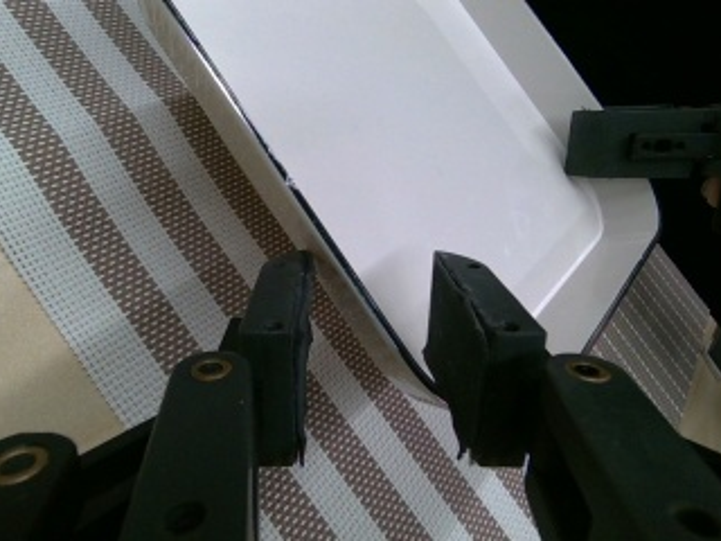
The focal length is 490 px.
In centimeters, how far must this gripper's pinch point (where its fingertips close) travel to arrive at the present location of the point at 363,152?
5.3

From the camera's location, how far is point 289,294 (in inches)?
3.30

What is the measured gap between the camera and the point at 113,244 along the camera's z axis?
0.410ft

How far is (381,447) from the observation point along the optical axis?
145mm

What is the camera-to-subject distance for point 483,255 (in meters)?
0.162

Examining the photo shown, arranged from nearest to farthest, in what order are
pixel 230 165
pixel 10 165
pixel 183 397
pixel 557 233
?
pixel 183 397 < pixel 10 165 < pixel 230 165 < pixel 557 233

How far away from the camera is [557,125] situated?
198 millimetres

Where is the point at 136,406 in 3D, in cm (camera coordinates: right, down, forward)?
(-5.3, 3.2, 11.3)

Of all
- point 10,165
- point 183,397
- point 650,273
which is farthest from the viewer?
point 650,273

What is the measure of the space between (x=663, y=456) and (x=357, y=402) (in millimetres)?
101

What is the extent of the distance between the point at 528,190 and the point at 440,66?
0.182ft

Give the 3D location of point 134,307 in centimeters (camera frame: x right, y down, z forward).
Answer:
(-5.8, 0.9, 12.1)

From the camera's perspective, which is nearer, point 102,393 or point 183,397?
point 183,397

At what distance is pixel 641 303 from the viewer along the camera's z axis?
0.268 m

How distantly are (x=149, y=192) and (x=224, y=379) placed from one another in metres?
0.092

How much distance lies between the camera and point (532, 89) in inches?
7.68

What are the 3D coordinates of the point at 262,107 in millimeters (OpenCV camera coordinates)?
(-26, -42, 125)

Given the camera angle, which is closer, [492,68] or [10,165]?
[10,165]

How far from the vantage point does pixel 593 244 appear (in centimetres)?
19.9

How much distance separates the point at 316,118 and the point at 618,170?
0.365 ft

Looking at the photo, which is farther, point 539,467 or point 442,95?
point 442,95

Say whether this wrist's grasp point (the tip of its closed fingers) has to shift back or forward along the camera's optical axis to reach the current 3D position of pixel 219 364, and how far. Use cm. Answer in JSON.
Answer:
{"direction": "back", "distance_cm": 4.8}

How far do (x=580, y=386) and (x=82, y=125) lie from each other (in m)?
0.139

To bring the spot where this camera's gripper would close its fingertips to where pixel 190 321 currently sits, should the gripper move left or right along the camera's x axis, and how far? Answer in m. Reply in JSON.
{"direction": "left", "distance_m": 0.048}

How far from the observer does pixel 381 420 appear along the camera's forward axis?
149 mm

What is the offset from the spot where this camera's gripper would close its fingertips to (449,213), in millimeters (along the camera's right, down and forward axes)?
(25, -26, 44)

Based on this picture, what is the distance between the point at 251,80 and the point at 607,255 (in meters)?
0.148
